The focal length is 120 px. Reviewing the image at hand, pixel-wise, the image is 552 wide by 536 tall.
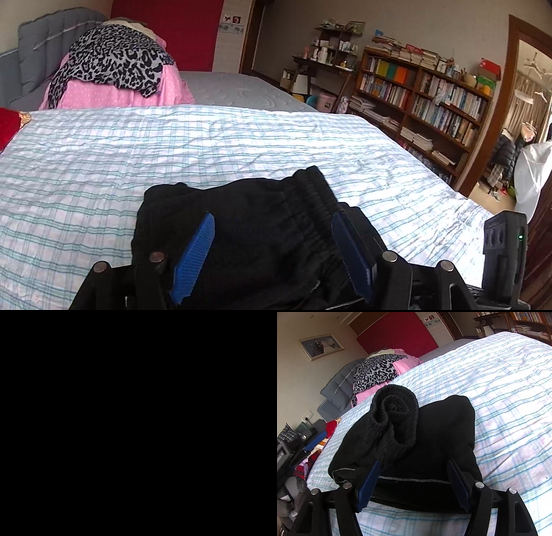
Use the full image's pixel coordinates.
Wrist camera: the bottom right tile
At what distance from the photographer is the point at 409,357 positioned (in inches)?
59.97

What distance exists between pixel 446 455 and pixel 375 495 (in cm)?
11.8

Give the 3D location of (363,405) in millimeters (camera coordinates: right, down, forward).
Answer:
(-320, -123, 718)

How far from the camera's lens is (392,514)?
12.9 cm

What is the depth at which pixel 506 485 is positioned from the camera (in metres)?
0.09

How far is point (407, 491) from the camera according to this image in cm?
13.5

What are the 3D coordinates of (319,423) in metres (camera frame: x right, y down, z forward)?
(-0.138, -0.003, 0.136)

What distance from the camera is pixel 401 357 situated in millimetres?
1231

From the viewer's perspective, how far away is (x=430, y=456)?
15.7 cm

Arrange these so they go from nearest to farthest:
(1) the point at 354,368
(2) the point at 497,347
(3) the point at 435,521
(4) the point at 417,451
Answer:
(3) the point at 435,521 < (4) the point at 417,451 < (2) the point at 497,347 < (1) the point at 354,368

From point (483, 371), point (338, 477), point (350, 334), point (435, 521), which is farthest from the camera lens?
point (350, 334)

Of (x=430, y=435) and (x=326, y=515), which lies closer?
(x=326, y=515)

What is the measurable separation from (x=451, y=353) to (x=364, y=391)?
2.949 ft

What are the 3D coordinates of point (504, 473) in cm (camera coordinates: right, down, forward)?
(10.6, 5.6, 10.4)

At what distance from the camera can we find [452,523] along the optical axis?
8.6cm

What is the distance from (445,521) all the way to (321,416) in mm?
1789

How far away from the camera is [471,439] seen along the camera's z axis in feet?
0.50

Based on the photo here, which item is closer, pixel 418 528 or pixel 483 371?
pixel 418 528

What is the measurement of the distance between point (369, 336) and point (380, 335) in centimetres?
36.0

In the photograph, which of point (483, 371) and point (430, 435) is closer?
point (430, 435)

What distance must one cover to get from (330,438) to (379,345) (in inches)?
134.21

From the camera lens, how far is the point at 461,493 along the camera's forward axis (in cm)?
7.0

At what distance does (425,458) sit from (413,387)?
0.39 metres
